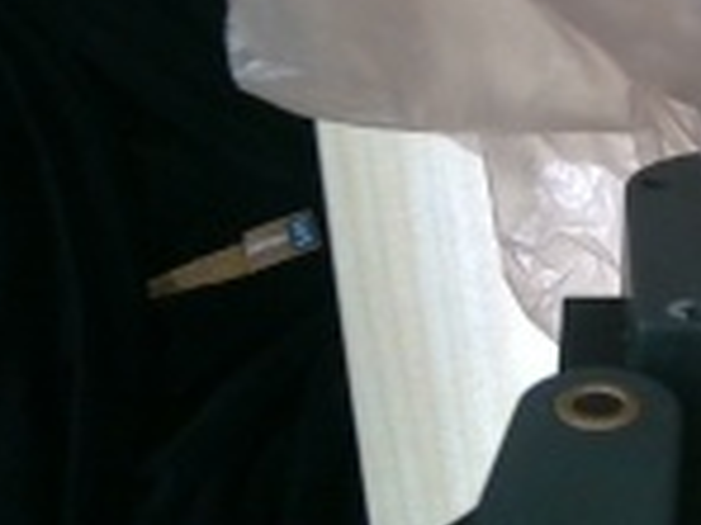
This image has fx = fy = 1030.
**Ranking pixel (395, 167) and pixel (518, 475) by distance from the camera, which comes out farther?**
pixel (395, 167)

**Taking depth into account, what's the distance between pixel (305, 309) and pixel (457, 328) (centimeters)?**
~14.1 cm

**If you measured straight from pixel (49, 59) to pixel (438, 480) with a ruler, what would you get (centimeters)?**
~21.4 cm

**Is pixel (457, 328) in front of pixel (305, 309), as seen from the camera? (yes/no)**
yes

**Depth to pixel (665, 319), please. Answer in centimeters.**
~8.3 cm

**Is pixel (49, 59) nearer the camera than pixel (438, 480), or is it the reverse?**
pixel (438, 480)

